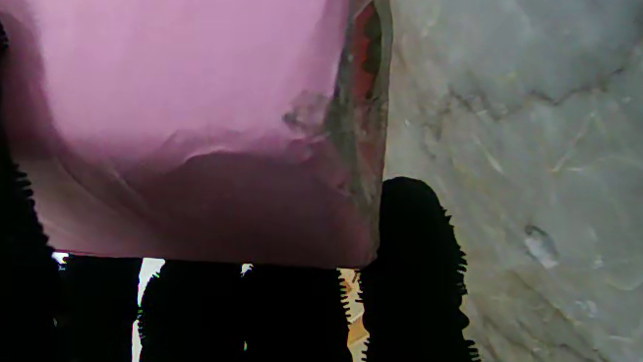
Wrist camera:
Looking at this photo, what's the depth of the spot at 442,35? No need to be exact.
160 mm

Give me the depth of the spot at 632,27. No need to be exact.
102 mm

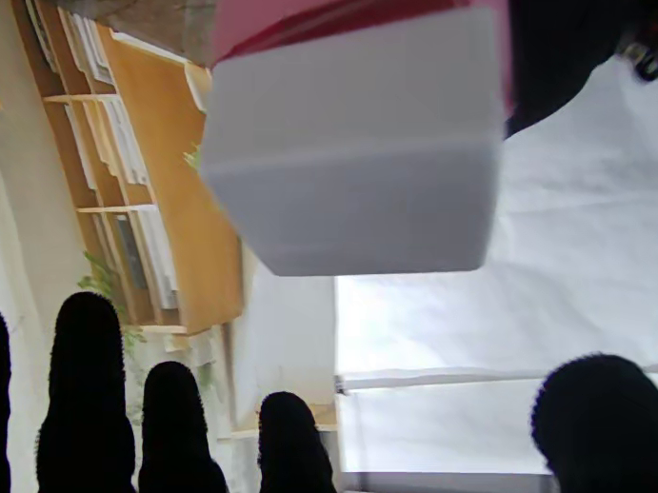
Looking at this photo, what's the depth of the spot at 264,299? No need to be exact.
733 mm

Give me the depth of the spot at 376,406. No need to be exact.
1660 mm

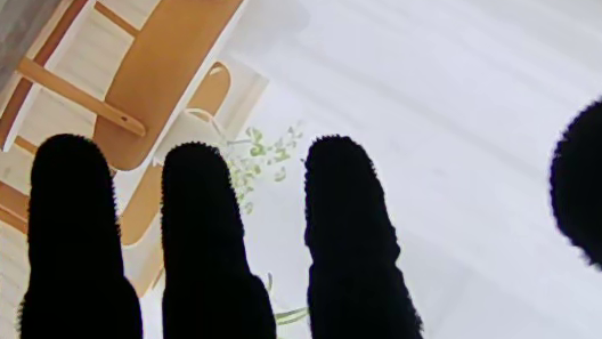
Looking at this photo, what's the depth of the spot at 214,64? No need to be exact.
437 mm

Give me the depth of the spot at 273,146. No need to be exact.
427 mm

